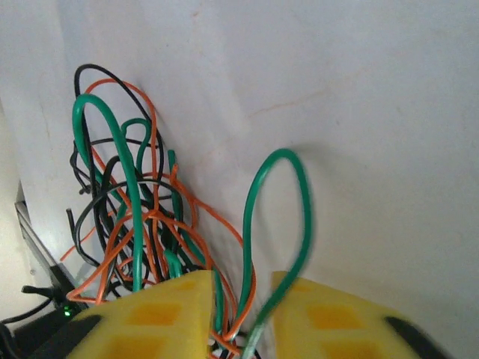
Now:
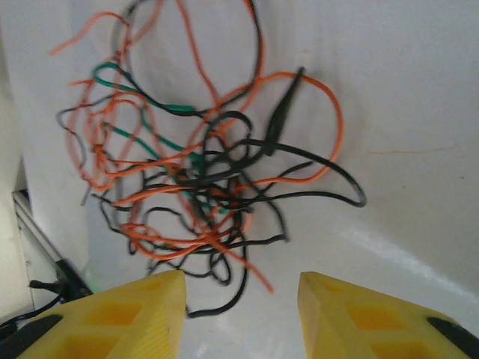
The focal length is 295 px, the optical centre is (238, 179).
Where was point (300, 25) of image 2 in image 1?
out of view
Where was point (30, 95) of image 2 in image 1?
[14, 105]
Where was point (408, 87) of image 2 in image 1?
[273, 23]
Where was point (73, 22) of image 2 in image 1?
[31, 24]
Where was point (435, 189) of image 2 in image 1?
[312, 130]
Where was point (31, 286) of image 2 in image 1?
[23, 291]
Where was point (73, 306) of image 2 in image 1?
on the gripper
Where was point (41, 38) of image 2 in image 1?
[13, 47]
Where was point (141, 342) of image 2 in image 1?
on the gripper
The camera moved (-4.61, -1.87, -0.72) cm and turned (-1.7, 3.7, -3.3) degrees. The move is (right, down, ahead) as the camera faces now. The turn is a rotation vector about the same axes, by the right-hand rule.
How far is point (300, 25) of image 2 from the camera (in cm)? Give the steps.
Match in image 1: out of view, so can't triangulate
Depth by eye ≈ 11.0 cm
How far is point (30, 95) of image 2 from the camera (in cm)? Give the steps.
Match in image 1: (14, 105)
Lens distortion: small
Corrected for the turn = (14, 105) rotated by (1.7, -3.7, 3.3) degrees = (-15, 77)
Disparity in x = -15 − 30 = -45 px
Pixels from centre = -15 − 238 = -253 px
Depth = (focal length × move right − pixels from centre × move ahead) / disparity = (295 × (-4.61) − (-253) × (-0.72)) / (-45) = (-1359.95 − 182.16) / (-45) = -1542.11 / (-45) = 34.3 cm
